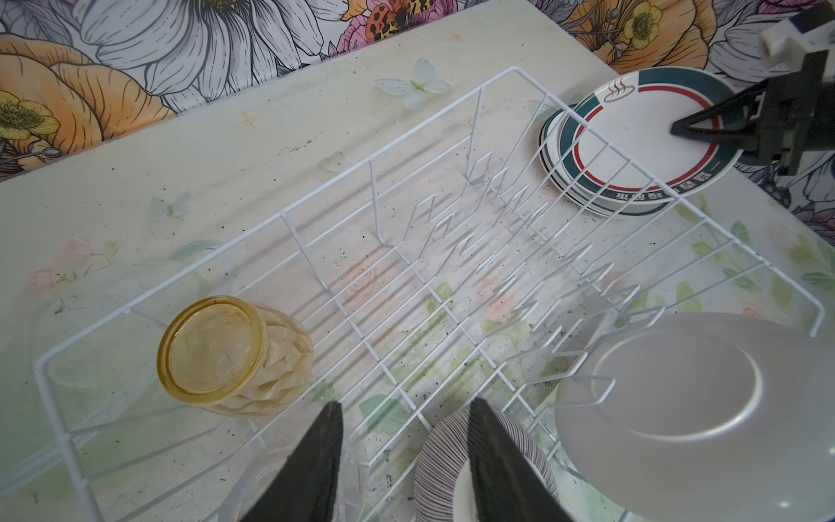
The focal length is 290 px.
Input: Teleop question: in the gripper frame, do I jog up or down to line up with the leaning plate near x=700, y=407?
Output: down
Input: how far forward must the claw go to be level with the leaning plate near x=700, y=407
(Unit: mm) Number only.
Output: 63
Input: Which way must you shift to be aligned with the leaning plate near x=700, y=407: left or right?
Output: right
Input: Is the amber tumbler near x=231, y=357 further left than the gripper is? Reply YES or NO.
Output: YES
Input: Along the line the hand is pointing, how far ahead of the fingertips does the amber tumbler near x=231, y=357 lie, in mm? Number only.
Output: 76
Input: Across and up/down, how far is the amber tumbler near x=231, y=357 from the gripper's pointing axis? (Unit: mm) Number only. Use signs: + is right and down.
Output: [-108, 50]
